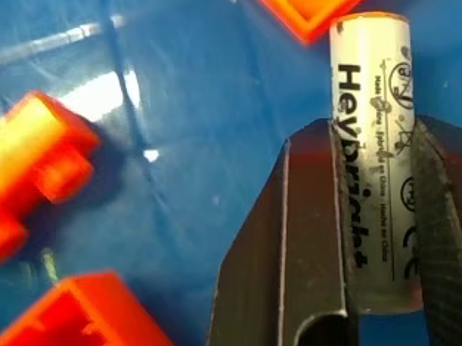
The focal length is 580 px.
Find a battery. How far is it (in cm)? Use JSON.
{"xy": [375, 130], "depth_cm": 9.5}
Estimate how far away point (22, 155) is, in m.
0.097
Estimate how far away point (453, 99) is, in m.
0.114
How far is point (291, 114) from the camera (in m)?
0.113
